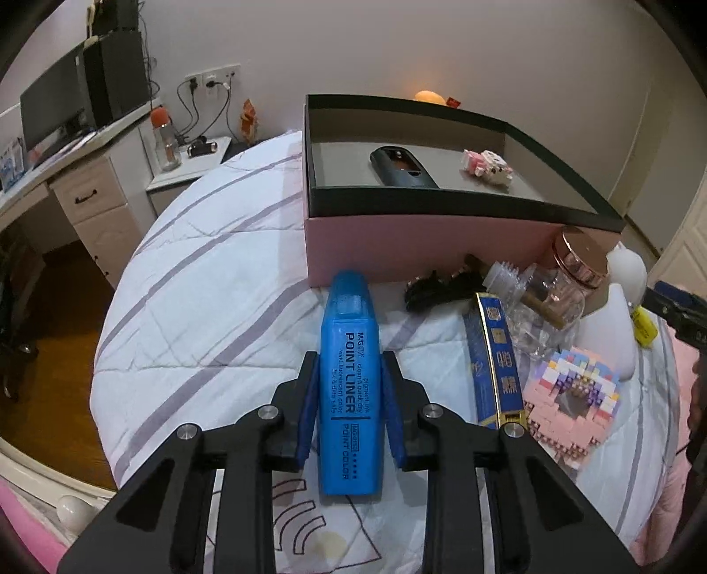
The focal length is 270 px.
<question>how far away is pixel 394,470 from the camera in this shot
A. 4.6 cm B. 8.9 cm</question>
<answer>B.</answer>
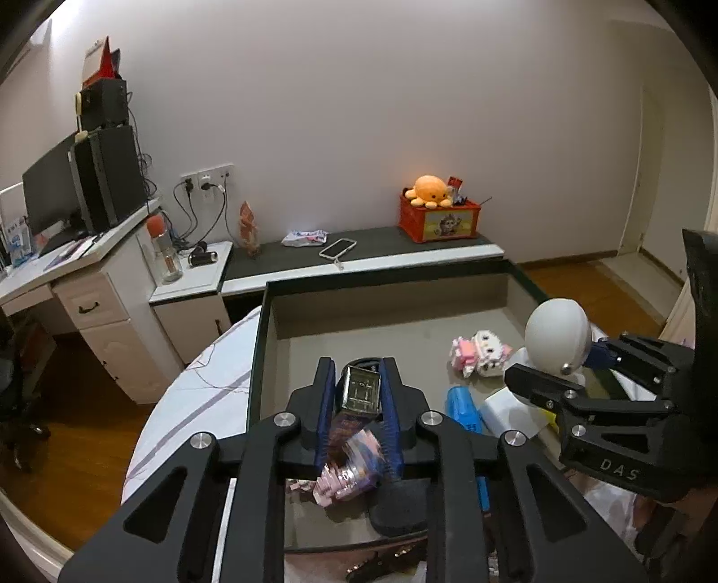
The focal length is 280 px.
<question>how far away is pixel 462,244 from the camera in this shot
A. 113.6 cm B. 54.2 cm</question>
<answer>A.</answer>
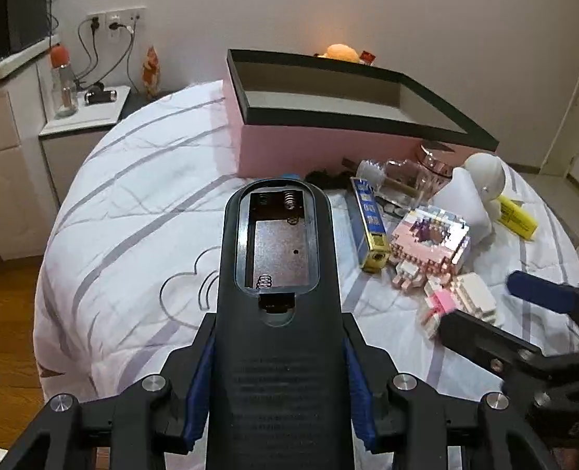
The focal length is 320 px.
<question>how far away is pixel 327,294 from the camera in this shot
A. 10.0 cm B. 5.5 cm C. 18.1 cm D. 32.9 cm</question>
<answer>A.</answer>
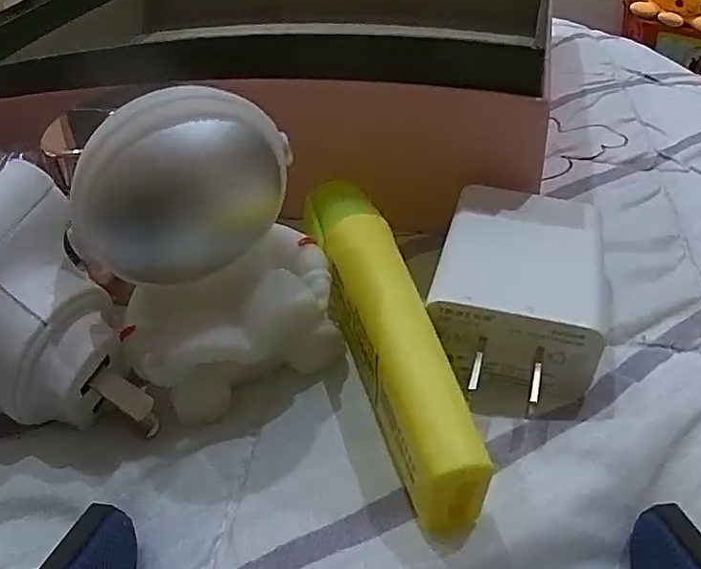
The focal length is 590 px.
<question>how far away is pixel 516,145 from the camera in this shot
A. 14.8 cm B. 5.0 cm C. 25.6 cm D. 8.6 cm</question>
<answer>A.</answer>
